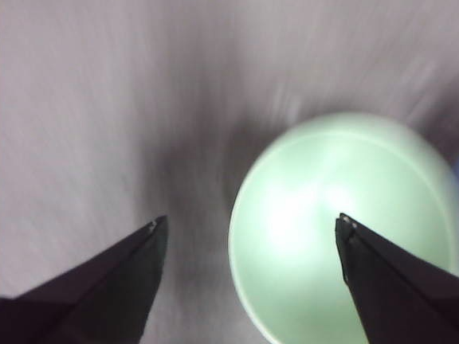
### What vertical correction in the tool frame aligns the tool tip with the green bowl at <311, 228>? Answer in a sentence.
Move 3.4 inches down.

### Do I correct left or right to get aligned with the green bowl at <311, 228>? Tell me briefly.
Right!

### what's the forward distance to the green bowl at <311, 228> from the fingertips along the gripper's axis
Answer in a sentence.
I'd say 5.3 inches.

